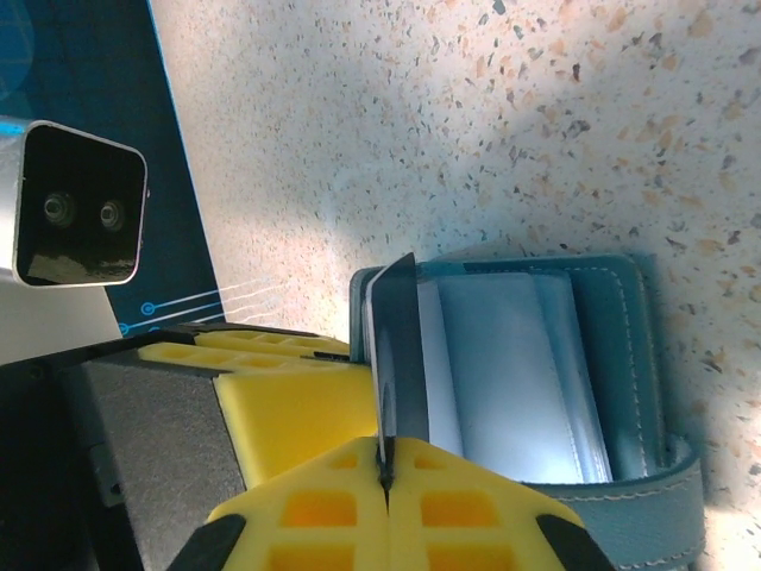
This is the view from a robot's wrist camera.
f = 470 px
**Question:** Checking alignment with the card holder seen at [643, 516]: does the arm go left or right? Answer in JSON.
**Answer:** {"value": "right"}

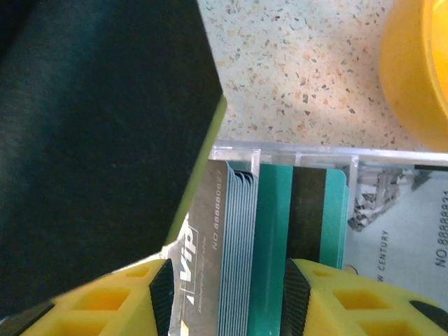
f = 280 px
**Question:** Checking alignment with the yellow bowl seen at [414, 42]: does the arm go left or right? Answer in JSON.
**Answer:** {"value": "right"}

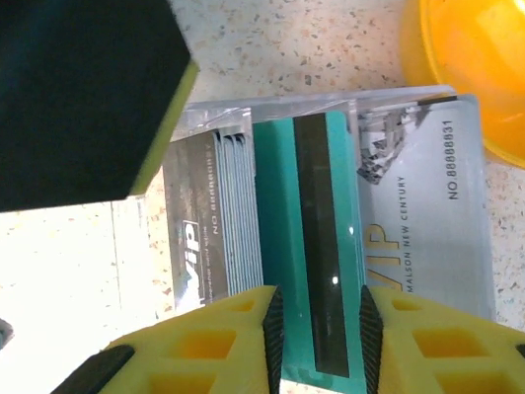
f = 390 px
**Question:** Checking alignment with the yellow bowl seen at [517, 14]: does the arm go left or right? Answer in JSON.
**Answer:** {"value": "right"}

